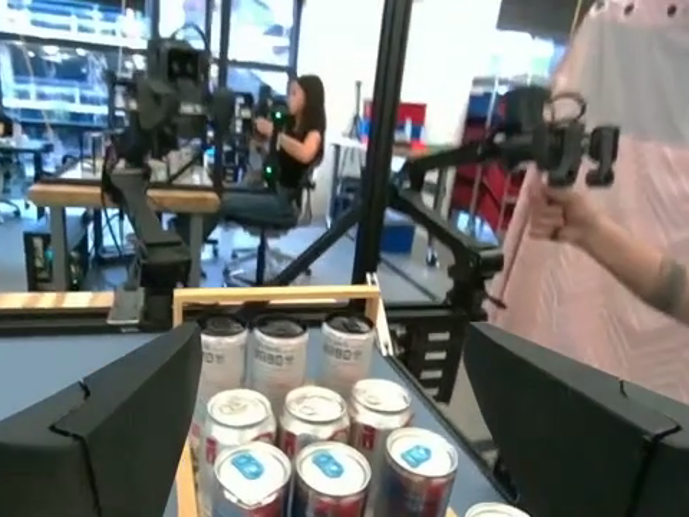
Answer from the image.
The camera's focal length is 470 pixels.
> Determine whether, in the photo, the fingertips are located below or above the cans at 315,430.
Above.
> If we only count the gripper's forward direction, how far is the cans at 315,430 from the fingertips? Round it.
0.21 meters.
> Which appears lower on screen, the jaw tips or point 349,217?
The jaw tips.
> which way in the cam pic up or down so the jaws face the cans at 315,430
Down.
